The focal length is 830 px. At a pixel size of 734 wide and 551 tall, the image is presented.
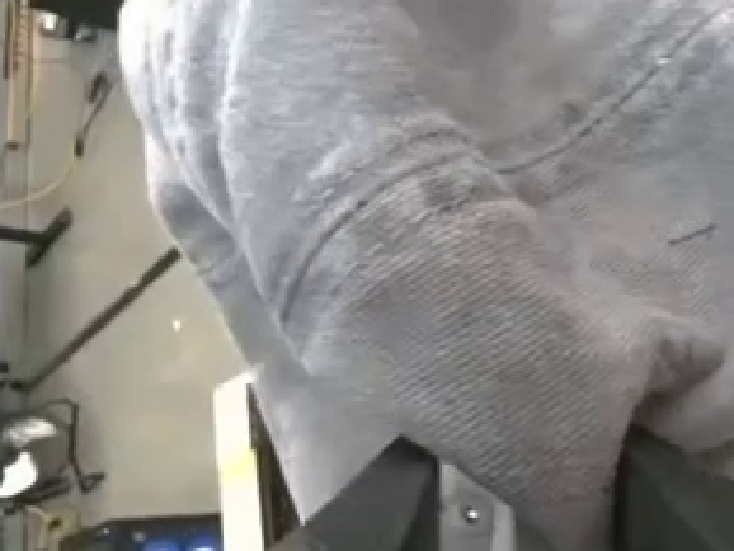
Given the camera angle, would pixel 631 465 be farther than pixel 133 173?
No

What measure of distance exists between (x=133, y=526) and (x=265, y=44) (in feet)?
6.856

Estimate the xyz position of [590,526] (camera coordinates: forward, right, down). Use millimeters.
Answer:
(93, 26, 30)

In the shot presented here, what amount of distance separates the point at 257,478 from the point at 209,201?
665 mm

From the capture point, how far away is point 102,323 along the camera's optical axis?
11.446 feet

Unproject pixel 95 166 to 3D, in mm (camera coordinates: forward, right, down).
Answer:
(3772, -1162, -468)

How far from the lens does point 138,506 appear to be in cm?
297.5

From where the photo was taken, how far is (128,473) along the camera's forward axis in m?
3.080

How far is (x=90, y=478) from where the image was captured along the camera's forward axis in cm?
337.9

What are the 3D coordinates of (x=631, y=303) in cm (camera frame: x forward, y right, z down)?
(9.8, 3.3, 0.3)

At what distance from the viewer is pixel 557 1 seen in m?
0.107

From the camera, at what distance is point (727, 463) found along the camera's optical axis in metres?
0.097

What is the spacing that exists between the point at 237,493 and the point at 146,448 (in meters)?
2.340

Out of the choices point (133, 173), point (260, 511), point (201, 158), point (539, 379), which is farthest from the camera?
point (133, 173)

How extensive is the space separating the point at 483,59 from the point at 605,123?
1.8cm

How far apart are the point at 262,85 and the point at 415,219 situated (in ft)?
0.083

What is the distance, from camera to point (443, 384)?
0.093 metres

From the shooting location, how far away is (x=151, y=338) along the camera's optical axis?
3070 mm

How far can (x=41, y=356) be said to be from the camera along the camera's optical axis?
13.174ft

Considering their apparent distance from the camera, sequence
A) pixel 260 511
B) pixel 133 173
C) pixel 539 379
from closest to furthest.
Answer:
pixel 539 379
pixel 260 511
pixel 133 173

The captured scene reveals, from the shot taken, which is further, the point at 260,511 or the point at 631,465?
the point at 260,511

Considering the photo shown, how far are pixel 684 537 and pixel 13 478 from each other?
3.587 m

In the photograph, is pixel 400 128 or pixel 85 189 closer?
pixel 400 128
